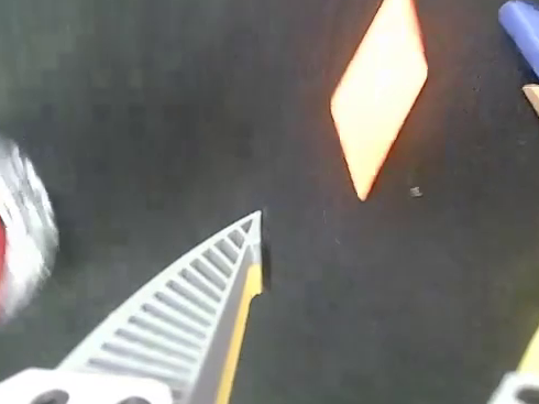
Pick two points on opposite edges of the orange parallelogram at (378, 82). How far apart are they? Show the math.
Actual size ≈ 2.7 cm
Endpoints: (346, 66), (415, 101)
Apparent size = √((415 − 346)² + (101 − 66)²) = 77 px
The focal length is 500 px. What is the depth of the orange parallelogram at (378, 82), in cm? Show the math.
Distance from the camera = focal length × actual size / apparent size = 500 × 2.7 / 77 = 17.5 cm
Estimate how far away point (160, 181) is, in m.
0.19
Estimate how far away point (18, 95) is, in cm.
18.1
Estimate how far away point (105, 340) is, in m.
0.09
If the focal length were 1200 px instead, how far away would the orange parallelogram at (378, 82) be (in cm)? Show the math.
Distance from the camera = focal length × actual size / apparent size = 1200 × 2.7 / 77 = 42.1 cm
